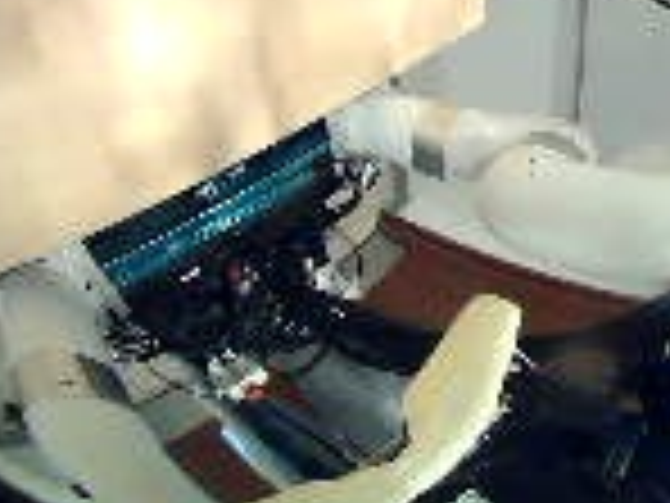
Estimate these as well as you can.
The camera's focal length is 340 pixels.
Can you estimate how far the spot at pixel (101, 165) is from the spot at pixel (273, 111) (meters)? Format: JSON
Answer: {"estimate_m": 0.169}
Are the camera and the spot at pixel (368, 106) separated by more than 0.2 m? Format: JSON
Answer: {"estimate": true}
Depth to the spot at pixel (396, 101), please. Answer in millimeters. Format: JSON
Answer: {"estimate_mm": 414}
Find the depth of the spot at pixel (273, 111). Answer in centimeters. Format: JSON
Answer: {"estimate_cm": 33.3}
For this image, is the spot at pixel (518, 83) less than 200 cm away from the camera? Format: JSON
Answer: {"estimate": true}
